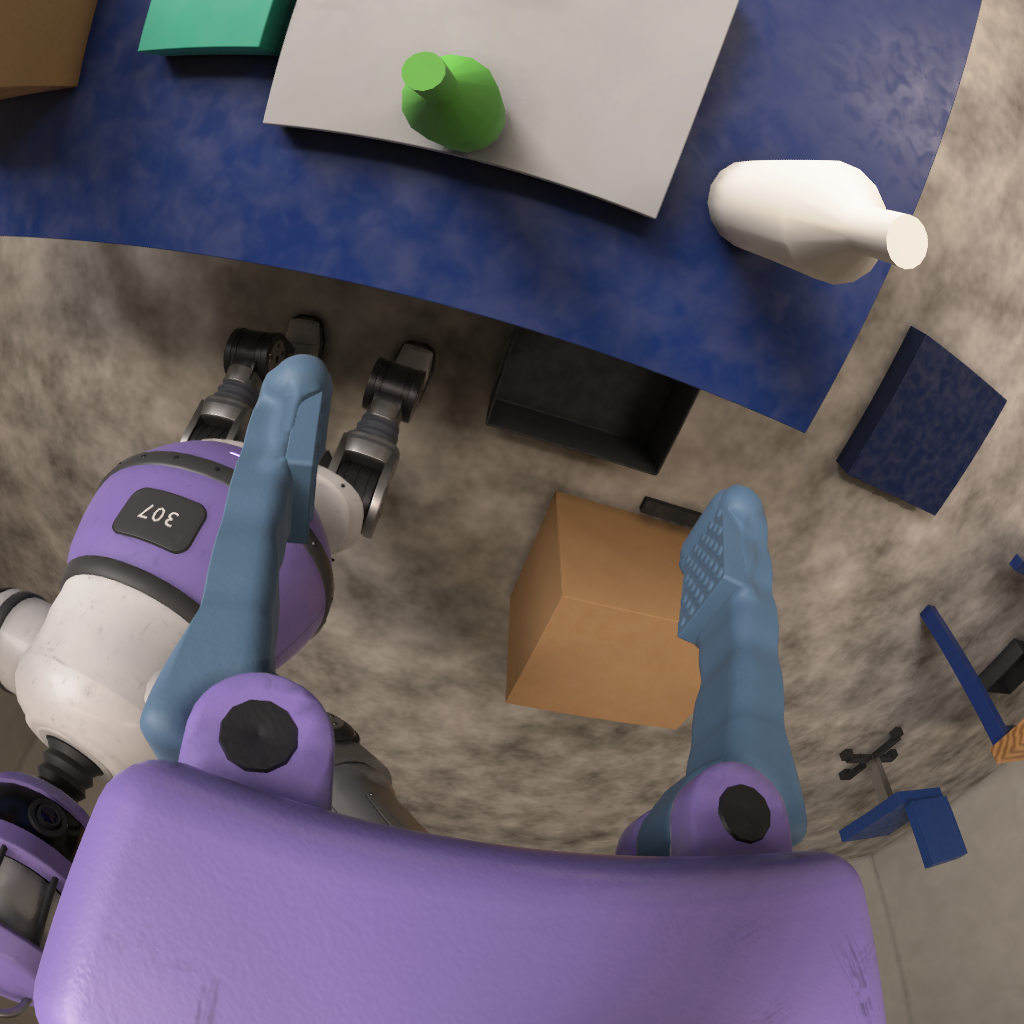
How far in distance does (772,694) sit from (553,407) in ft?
4.825

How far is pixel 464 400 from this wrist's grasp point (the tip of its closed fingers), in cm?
142.3

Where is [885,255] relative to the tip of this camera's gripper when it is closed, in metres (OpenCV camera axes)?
(0.229, -0.146, 0.108)

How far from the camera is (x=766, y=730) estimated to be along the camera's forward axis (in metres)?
0.076

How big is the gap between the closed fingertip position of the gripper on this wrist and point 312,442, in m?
0.056

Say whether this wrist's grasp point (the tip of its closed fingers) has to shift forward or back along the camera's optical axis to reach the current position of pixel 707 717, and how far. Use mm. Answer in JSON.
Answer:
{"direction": "back", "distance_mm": 46}

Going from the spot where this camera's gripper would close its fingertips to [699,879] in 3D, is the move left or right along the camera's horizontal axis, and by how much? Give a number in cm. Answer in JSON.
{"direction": "right", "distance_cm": 1.6}

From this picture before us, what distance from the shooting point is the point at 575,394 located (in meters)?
1.487

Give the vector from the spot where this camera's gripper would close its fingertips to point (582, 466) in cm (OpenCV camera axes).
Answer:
(21.7, -12.9, 149.9)

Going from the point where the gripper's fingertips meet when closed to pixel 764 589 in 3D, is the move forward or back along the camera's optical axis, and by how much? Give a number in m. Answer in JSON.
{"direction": "back", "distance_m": 0.026}

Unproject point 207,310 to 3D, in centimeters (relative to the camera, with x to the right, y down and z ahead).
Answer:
(-92.5, -61.2, 134.2)

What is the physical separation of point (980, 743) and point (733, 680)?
5.450 meters

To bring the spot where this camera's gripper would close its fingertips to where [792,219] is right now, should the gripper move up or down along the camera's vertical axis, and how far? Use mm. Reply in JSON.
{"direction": "up", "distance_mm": 198}

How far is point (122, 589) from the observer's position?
47.0cm

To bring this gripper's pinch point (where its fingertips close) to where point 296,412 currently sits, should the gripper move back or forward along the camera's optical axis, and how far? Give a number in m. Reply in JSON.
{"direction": "back", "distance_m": 0.032}

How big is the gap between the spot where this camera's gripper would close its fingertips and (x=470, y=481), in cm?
155.1

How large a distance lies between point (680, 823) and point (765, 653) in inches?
1.74

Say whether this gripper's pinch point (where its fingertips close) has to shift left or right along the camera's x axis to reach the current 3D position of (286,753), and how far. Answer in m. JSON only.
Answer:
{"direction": "left", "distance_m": 0.028}

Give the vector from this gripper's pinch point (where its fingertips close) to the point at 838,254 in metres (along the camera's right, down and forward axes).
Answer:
(0.229, -0.170, 0.160)

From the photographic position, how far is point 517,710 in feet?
7.921
